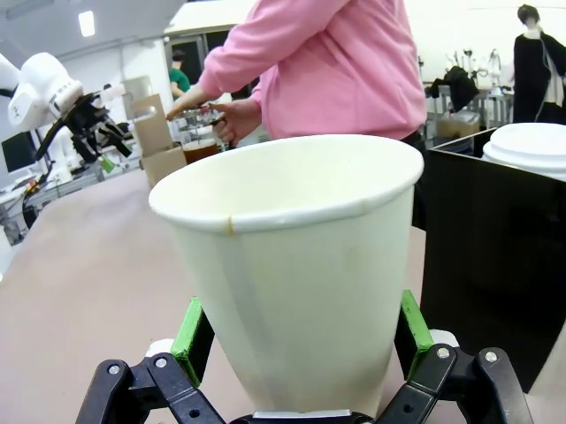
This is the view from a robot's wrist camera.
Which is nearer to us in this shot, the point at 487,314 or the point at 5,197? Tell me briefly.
The point at 487,314 is closest.
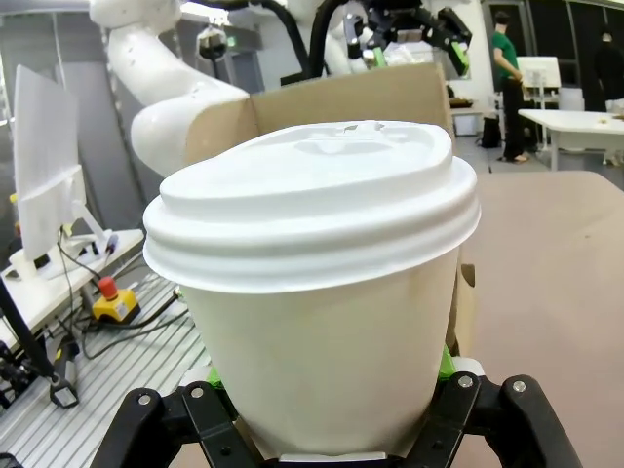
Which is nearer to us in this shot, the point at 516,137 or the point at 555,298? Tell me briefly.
The point at 555,298 is closest.
